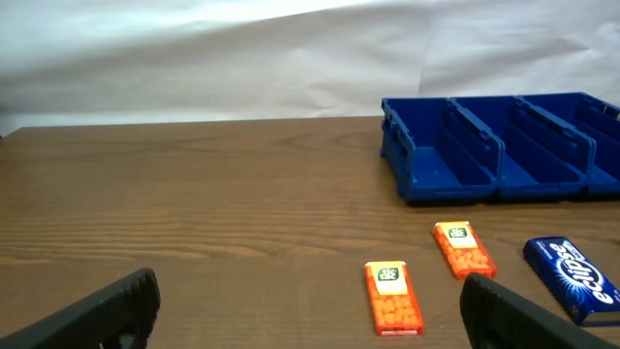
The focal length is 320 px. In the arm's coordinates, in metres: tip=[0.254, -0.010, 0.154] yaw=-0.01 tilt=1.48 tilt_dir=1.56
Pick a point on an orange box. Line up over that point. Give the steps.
Orange box: at (397, 314)
Going straight down, the gripper lands: below the picture
Gap right in the picture ≈ 0.067 m
Gap up in the picture ≈ 0.095 m
Picture right, in the arm's axes = (cos(yaw), sin(yaw)) = (cos(-0.01), sin(-0.01)) = (1.000, -0.010)
Picture up, in the arm's axes = (-sin(yaw), cos(yaw)) = (0.010, 1.000)
Move = gap right × picture right + gap up × picture up = 0.067 × (1.000, -0.010) + 0.095 × (0.010, 1.000) = (0.068, 0.094) m
Target = tip + move = (0.254, -0.010) + (0.068, 0.094) = (0.322, 0.084) m
Length of the move = √(0.068² + 0.094²) = 0.116 m
Lined up already (within 0.02 m)? 0.116 ≥ 0.02, so no
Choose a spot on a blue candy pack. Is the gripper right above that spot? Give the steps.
Blue candy pack: at (579, 286)
Going straight down, the gripper lands: below the picture
Gap right in the picture ≈ 0.216 m
Gap up in the picture ≈ 0.118 m
Picture right, in the arm's axes = (cos(yaw), sin(yaw)) = (cos(-0.01), sin(-0.01)) = (1.000, -0.010)
Picture up, in the arm's axes = (-sin(yaw), cos(yaw)) = (0.010, 1.000)
Move = gap right × picture right + gap up × picture up = 0.216 × (1.000, -0.010) + 0.118 × (0.010, 1.000) = (0.217, 0.116) m
Target = tip + move = (0.254, -0.010) + (0.217, 0.116) = (0.471, 0.106) m
Length of the move = √(0.217² + 0.116²) = 0.246 m
Lined up (within 0.02 m)? 0.246 ≥ 0.02, so no
